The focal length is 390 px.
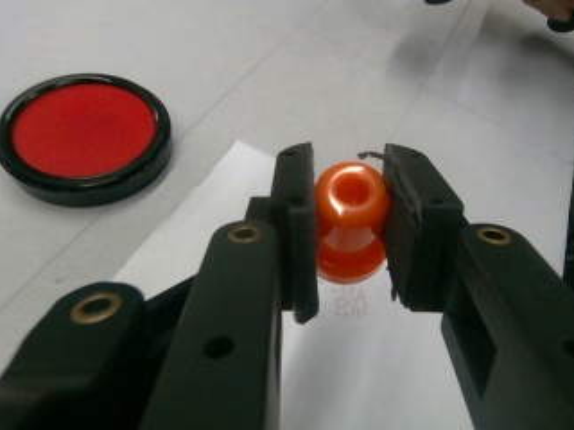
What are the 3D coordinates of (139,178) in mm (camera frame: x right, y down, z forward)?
(-63, -16, 172)

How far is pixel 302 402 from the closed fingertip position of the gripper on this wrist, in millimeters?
80

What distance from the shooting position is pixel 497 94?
0.256 m

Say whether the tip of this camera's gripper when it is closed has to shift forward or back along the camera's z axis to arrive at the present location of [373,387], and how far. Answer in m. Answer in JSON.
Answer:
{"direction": "forward", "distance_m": 0.038}

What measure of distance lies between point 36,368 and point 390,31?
293 millimetres

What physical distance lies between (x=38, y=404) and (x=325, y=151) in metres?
0.179

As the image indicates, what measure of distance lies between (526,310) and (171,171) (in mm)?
163

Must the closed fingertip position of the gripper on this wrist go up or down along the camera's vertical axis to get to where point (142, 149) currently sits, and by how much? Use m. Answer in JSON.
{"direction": "up", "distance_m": 0.024}

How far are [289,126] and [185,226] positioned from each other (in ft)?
0.264

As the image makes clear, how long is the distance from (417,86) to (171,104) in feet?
0.498

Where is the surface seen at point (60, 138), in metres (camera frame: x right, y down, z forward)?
(-0.095, -0.032, 0.172)

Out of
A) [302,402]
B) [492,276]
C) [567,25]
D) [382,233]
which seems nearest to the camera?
[492,276]

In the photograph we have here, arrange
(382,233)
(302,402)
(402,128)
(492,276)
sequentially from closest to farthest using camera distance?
(492,276), (382,233), (302,402), (402,128)

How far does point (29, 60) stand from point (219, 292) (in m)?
0.214

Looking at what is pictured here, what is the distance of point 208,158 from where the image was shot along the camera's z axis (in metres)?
0.192

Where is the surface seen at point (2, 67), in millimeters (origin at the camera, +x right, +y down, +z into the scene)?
(-140, -73, 205)

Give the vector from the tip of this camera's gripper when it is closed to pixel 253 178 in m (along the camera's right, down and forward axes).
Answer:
(-0.030, -0.013, 0.083)

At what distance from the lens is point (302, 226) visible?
0.077 meters

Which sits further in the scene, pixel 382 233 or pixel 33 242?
pixel 33 242

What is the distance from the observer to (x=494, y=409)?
5.7cm

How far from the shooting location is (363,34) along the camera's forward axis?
26.8 centimetres

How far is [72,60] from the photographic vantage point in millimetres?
215

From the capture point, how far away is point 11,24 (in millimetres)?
222

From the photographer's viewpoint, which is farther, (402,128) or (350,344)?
(402,128)

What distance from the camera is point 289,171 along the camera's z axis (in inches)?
3.61

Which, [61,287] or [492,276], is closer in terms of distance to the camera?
[492,276]

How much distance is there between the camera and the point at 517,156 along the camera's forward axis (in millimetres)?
226
